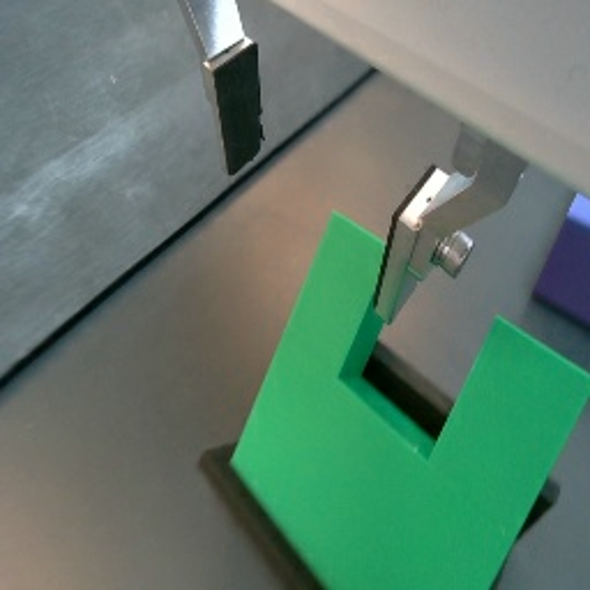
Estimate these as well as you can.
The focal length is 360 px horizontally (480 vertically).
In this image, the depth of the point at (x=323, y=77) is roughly 38.1 cm.
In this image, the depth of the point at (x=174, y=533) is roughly 18.3 cm.
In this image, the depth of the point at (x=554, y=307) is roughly 23.1 cm.
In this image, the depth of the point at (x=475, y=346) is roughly 22.4 cm.
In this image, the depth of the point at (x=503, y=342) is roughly 11.8 cm.
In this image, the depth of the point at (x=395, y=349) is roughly 22.9 cm.
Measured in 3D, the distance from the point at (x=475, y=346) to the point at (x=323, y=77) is 26.5 cm.
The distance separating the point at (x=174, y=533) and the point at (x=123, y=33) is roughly 28.8 cm.
